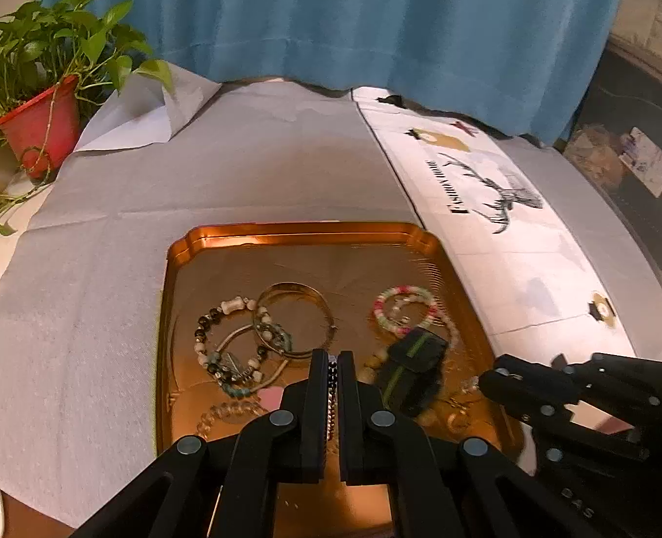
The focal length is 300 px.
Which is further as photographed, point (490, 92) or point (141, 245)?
point (490, 92)

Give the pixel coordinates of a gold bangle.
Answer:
[294,316]

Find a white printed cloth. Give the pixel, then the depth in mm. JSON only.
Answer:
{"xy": [507, 223], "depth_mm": 361}

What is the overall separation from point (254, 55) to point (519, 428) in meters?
0.672

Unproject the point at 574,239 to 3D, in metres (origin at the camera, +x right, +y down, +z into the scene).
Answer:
(0.418, -0.055, 0.389)

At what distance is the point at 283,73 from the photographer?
518 millimetres

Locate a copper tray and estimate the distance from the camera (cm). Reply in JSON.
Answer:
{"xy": [297, 235], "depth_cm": 27.6}

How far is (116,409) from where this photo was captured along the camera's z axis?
15.5 cm

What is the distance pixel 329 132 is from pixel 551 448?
1.514ft

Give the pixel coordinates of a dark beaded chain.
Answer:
[332,404]

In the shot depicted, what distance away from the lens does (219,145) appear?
14.64 inches

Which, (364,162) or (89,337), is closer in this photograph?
(89,337)

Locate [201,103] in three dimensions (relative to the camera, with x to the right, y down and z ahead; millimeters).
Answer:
(-216, -279, 415)

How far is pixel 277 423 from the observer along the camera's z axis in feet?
0.219

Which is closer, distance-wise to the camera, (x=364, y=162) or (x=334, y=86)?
(x=364, y=162)

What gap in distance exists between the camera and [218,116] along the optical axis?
43.3 centimetres

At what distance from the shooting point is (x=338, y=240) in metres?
0.285

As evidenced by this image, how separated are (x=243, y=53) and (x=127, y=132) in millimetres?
259

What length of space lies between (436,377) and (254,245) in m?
0.189

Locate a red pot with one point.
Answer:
(41, 126)

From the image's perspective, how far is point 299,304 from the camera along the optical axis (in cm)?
23.6

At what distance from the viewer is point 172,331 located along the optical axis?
20.1 cm
